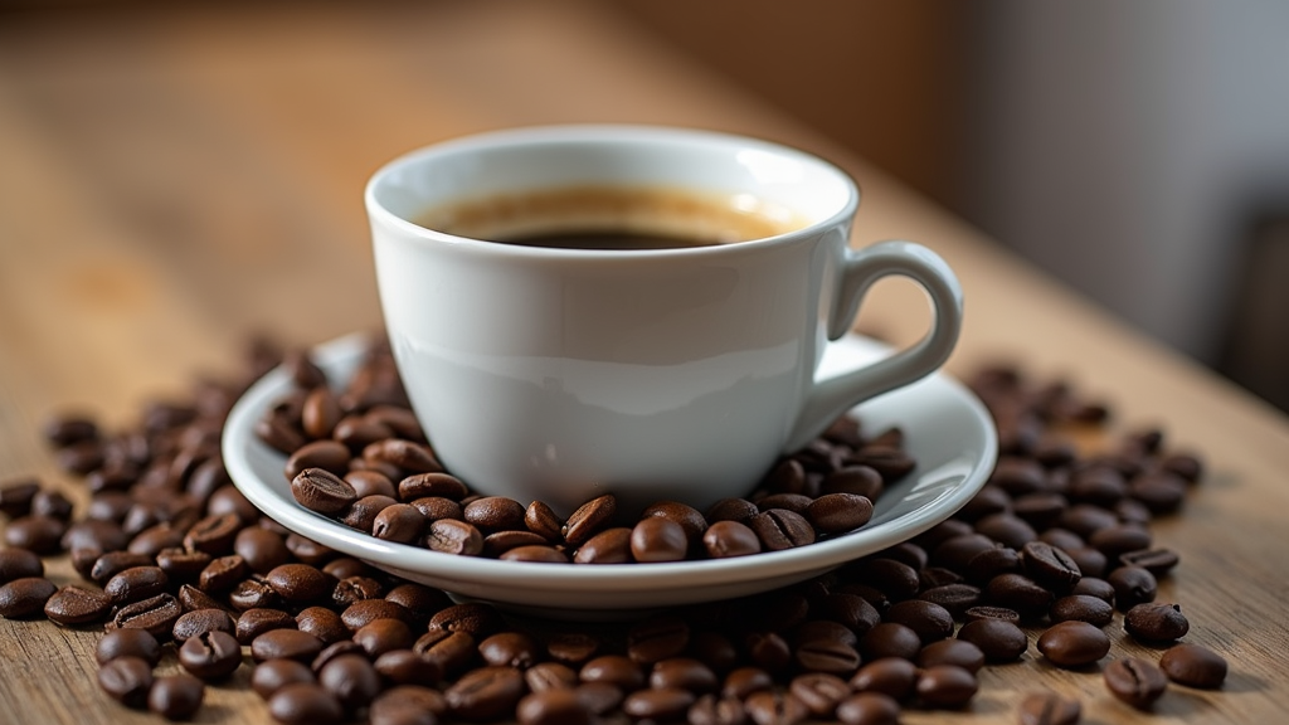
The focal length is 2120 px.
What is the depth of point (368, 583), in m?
0.378
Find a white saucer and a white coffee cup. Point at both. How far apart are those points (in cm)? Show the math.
White saucer: at (648, 587), depth ≈ 34.6 cm
White coffee cup: at (630, 316), depth ≈ 36.0 cm
Offset in the image plane ≈ 4.5 cm
Depth offset = 36.0 − 34.6 = 1.4 cm
Distance = √(offset in the image plane² + depth offset²) = √(4.5² + 1.4²) = 4.7 cm
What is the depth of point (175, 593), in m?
0.387
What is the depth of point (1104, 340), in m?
0.541
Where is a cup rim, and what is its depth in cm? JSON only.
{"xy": [603, 136], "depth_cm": 43.9}
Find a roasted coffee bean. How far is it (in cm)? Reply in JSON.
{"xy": [1073, 643], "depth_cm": 36.1}
